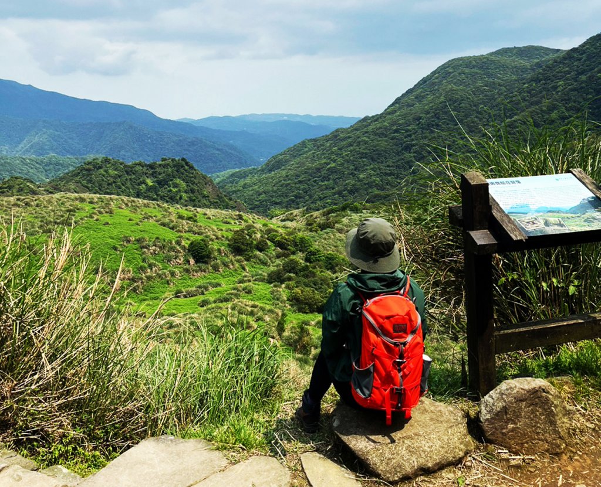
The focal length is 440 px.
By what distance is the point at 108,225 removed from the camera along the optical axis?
88.0 feet

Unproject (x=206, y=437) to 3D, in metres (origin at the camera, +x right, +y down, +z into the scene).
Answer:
(-0.52, 1.08, 2.46)

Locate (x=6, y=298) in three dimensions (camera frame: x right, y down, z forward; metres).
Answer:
(-1.55, 0.29, 2.34)

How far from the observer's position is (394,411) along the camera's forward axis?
2.10 m

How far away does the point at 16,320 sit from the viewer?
91.8 inches

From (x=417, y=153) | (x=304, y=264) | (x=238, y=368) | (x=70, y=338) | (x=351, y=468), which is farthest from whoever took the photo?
(x=417, y=153)

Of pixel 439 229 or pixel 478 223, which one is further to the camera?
pixel 439 229

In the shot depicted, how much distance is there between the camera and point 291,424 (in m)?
2.61

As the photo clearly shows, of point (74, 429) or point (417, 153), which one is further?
point (417, 153)

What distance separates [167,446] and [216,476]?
399mm

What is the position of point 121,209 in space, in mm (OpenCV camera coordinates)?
(-12628, -2405, 31250)

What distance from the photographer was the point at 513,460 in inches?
84.8

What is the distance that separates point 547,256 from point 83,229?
25035 mm

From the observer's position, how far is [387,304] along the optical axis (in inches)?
78.8

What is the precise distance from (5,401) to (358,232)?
1962 mm

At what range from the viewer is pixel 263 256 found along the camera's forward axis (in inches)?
1142

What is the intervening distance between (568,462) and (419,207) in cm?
216

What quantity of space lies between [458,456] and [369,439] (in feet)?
1.41

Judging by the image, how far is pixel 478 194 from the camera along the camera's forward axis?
243 cm

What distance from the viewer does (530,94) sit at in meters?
68.4

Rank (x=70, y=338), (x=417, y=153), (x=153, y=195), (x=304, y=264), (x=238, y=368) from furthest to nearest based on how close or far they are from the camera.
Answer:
(x=417, y=153)
(x=153, y=195)
(x=304, y=264)
(x=238, y=368)
(x=70, y=338)

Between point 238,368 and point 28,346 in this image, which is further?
point 238,368

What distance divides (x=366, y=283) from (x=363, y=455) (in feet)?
2.61
